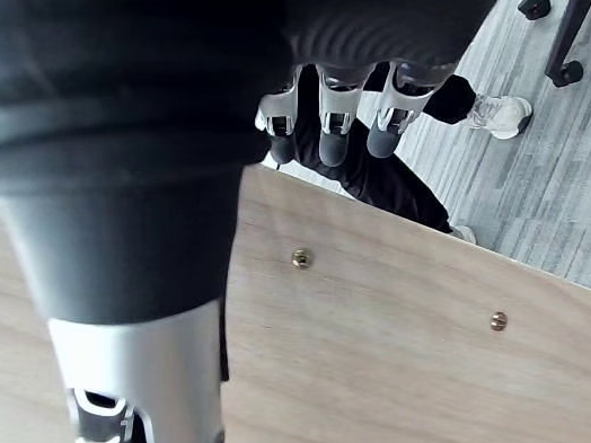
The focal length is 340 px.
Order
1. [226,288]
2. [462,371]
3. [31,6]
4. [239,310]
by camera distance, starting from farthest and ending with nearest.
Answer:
1. [462,371]
2. [239,310]
3. [226,288]
4. [31,6]

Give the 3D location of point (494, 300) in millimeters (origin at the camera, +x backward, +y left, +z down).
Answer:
(-194, -112, 45)

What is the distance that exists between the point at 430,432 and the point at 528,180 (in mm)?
963

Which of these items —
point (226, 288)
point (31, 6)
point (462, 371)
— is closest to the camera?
point (31, 6)

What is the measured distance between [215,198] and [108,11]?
0.029 metres

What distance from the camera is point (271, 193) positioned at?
0.556ft

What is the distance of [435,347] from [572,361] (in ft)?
0.306

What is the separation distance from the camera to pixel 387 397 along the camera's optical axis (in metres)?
0.178

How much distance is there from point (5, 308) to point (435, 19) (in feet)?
0.615

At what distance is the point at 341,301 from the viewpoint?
17.4 cm

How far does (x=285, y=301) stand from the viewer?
16.8 centimetres

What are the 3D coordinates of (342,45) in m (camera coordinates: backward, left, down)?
(-0.075, -0.010, -0.038)

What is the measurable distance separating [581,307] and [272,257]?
0.191 m

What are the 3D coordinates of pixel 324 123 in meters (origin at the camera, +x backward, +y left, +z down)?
(-0.179, -0.015, -0.051)

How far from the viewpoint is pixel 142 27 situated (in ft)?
0.151

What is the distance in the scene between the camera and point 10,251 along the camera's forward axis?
0.142 meters

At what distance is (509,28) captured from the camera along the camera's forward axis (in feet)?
3.989

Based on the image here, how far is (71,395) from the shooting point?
6.1cm

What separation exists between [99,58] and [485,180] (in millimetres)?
1211

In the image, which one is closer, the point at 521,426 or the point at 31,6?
the point at 31,6

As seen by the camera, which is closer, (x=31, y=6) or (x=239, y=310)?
(x=31, y=6)

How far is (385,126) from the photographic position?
0.172 metres

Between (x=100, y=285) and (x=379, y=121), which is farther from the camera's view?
(x=379, y=121)
